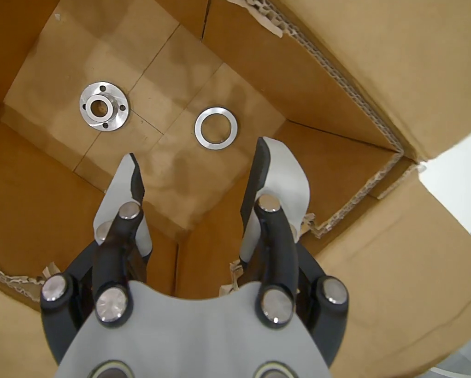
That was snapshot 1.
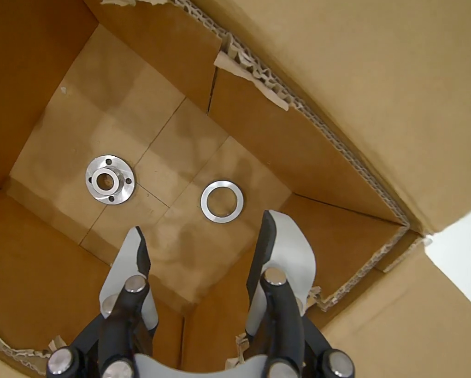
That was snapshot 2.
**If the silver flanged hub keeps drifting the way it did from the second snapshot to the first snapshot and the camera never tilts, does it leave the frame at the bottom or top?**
Top

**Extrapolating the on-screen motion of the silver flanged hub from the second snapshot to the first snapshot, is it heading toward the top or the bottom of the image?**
The top

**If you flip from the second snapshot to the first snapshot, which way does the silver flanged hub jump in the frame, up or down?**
Up

